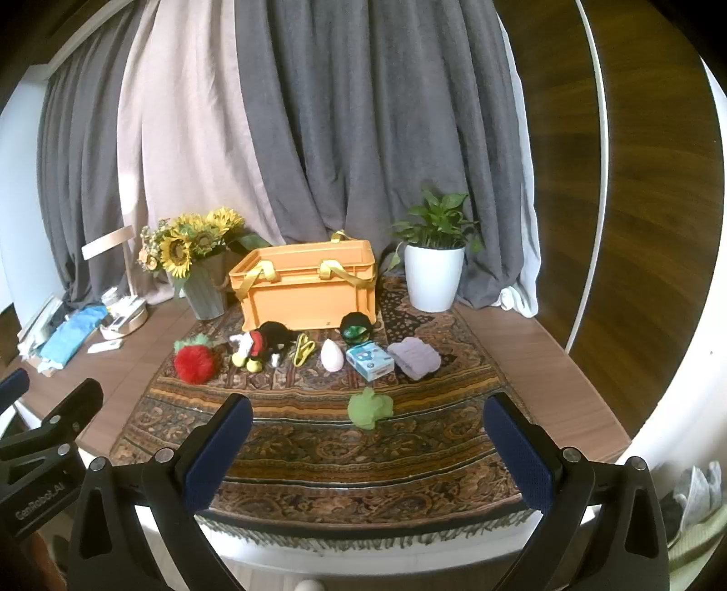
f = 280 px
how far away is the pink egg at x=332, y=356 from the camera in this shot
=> 0.467 m.
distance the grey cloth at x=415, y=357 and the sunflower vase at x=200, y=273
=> 0.514 m.
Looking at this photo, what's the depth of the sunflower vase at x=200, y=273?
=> 0.572 m.
